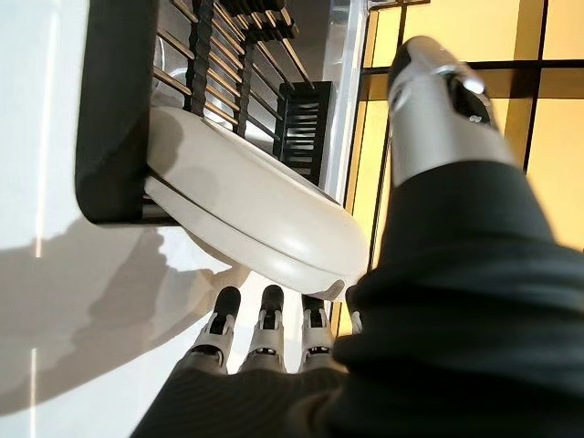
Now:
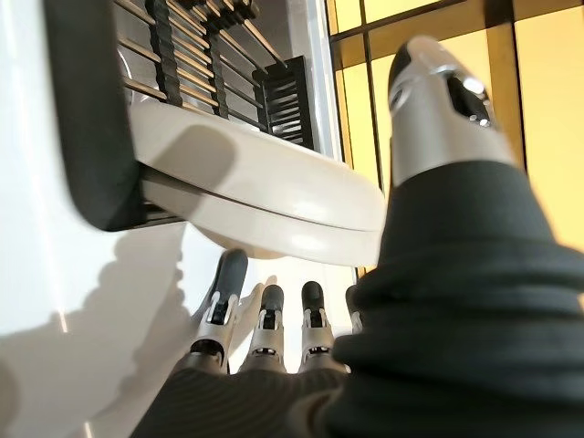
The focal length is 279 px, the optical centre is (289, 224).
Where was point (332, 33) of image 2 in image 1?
[365, 66]
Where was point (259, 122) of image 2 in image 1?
[275, 133]
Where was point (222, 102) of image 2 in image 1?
[243, 108]
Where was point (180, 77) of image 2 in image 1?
[209, 76]
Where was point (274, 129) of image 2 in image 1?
[287, 142]
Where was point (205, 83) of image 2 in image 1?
[232, 87]
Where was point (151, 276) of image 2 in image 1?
[129, 264]
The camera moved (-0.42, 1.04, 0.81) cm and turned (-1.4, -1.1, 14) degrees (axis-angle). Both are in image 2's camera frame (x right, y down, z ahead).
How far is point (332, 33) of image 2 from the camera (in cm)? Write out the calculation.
In image 1: (365, 66)
Lens distortion: small
Without the rotation = (365, 66) rotated by (1.4, 1.1, -14) degrees = (330, 42)
Shift in y = 42 − 33 = 9 px, too small to triangulate
Estimated depth ≈ 53.4 cm
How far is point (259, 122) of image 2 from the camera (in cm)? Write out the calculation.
In image 1: (275, 133)
Lens distortion: small
Without the rotation = (275, 133) rotated by (1.4, 1.1, -14) degrees = (258, 131)
Shift in y = 131 − 122 = 9 px, too small to triangulate
Estimated depth ≈ 42.1 cm
